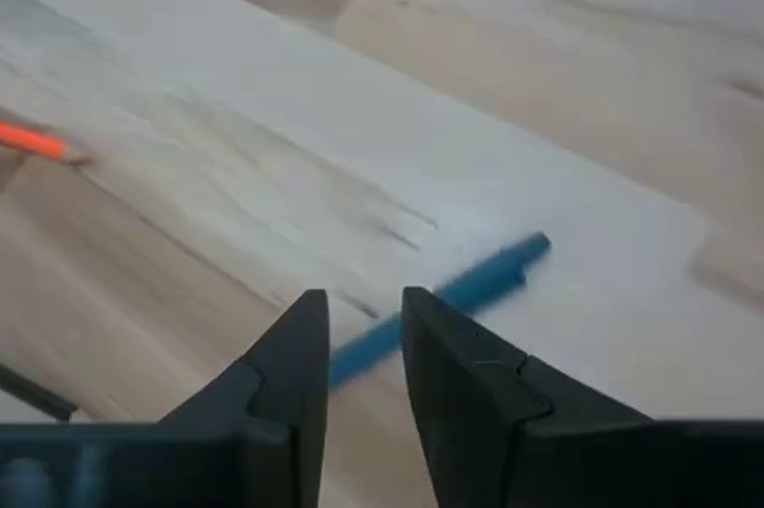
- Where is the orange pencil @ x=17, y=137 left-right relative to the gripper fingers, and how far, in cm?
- It comes to 14 cm to the left.
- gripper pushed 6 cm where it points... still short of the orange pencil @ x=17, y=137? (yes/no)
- Yes
